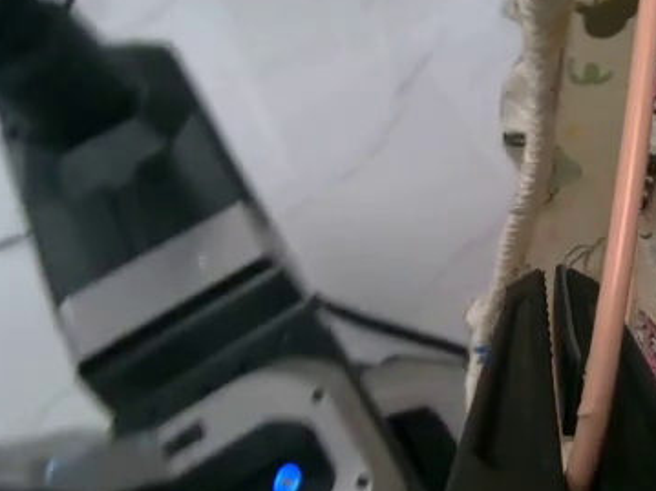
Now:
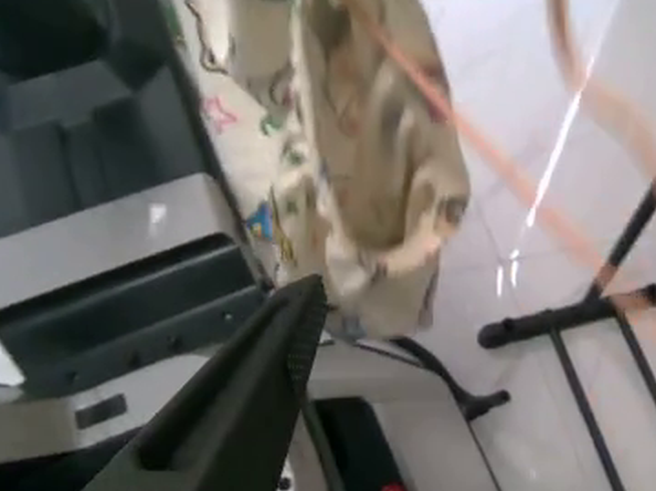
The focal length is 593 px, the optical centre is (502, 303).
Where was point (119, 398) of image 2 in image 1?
[196, 425]
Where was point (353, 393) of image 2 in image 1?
[421, 404]
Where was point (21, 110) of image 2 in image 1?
[72, 178]
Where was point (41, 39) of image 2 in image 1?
[79, 109]
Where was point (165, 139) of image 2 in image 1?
[198, 179]
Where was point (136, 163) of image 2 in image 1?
[179, 206]
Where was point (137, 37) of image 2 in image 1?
[162, 91]
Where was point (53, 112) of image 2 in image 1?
[101, 174]
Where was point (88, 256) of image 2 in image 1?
[150, 298]
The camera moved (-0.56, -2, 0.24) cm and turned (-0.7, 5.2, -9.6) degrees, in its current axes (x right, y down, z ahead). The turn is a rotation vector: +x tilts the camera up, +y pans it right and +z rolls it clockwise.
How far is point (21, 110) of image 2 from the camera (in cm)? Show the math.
Same point in image 1: (72, 178)
Lens distortion: too large to triangulate
Estimated depth: about 39.6 cm
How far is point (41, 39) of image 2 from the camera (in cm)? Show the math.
Same point in image 1: (79, 109)
Lens distortion: too large to triangulate
Estimated depth: about 38.3 cm
